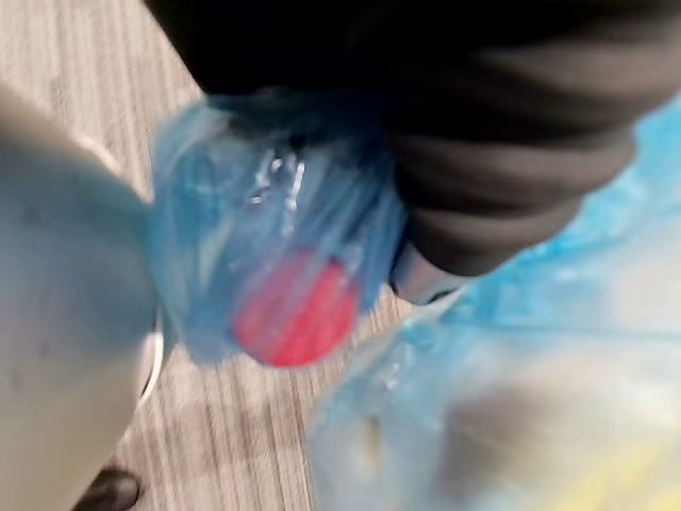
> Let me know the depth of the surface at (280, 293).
0.073 m
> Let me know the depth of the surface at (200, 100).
0.078 m
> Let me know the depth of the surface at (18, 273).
0.112 m
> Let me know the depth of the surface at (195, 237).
0.073 m
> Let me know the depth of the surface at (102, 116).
0.494 m
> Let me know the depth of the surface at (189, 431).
0.517 m
